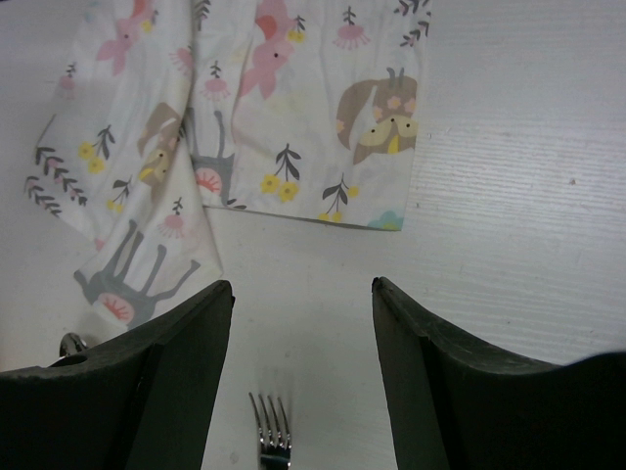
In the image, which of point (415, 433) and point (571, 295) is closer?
point (415, 433)

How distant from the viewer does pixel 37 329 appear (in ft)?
1.052

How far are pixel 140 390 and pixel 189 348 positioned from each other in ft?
0.089

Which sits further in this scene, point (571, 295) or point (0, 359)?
point (0, 359)

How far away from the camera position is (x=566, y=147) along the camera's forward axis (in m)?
0.225

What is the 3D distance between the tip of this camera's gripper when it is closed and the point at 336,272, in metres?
0.109

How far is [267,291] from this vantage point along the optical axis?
0.881 feet

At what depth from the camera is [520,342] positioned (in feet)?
0.733

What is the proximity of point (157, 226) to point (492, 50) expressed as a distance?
0.861 feet

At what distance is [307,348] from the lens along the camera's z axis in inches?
10.14

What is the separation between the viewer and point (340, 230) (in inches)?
10.15

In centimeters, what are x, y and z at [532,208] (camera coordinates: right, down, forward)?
(12.9, -1.8, 22.7)

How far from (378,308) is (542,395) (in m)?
0.095

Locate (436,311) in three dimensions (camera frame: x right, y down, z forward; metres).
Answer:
(0.075, 0.045, 0.237)

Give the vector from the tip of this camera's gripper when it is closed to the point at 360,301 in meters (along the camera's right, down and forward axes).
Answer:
(0.035, 0.022, 0.101)

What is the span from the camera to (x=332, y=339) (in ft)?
0.831

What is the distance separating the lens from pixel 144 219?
30.0cm

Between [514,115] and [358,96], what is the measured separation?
3.86 inches

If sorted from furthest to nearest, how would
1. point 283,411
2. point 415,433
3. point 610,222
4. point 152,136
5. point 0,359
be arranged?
point 0,359 → point 152,136 → point 283,411 → point 610,222 → point 415,433

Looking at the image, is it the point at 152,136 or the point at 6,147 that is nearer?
the point at 152,136

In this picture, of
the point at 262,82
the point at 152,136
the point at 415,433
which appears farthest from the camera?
the point at 152,136

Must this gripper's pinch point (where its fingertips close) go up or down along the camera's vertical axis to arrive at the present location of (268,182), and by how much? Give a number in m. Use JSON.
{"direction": "up", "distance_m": 0.058}

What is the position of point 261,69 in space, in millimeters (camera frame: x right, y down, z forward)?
(-39, -123, 282)

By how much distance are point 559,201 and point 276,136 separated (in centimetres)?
18.5

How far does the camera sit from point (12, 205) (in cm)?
34.0

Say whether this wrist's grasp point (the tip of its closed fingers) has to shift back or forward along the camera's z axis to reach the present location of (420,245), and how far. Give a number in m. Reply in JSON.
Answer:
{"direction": "forward", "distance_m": 0.094}

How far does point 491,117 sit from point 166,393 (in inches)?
9.25
